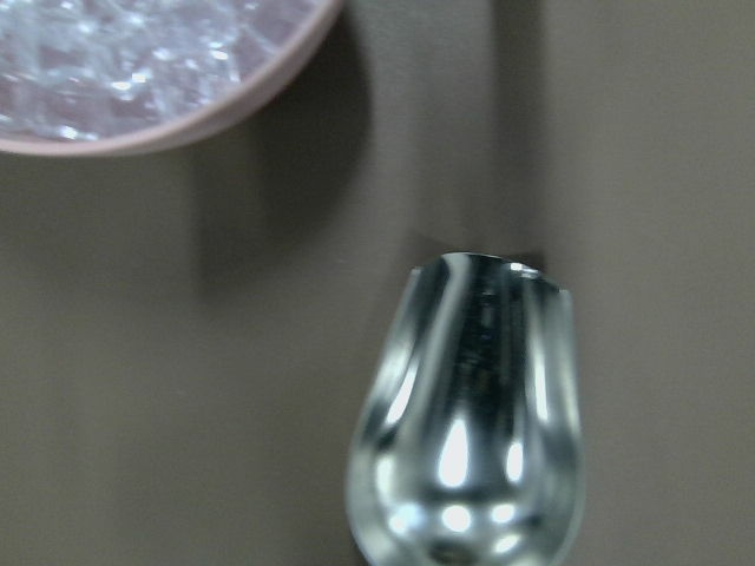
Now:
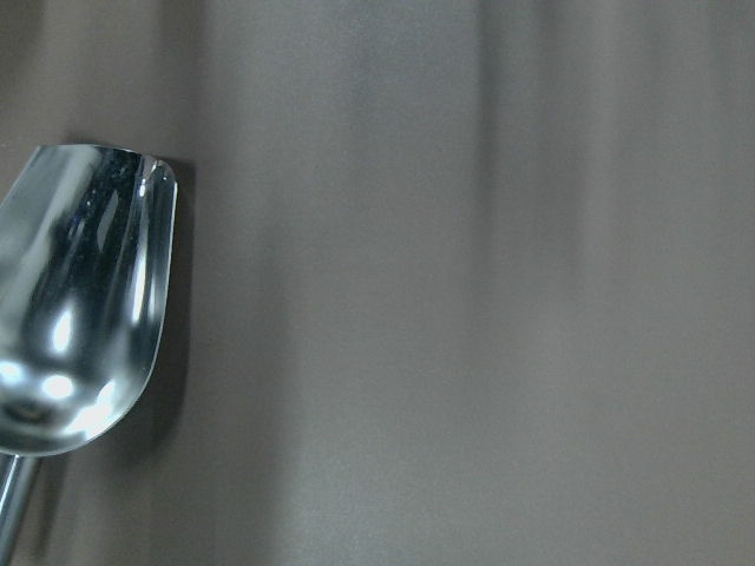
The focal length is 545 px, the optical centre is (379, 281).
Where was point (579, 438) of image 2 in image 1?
out of view
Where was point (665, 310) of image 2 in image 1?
out of view
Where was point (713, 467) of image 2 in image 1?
out of view
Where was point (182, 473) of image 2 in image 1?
out of view
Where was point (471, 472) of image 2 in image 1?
out of view
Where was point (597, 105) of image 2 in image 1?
out of view
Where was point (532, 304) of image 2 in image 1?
out of view
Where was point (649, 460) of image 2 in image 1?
out of view
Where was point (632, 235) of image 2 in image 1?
out of view
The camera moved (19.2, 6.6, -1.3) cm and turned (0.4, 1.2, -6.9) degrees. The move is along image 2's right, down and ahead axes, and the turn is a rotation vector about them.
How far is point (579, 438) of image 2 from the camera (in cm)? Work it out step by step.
In image 1: out of view, so can't triangulate
Depth ≈ 28.8 cm
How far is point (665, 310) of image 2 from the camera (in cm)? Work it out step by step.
In image 1: out of view, so can't triangulate
Depth ≈ 28.8 cm
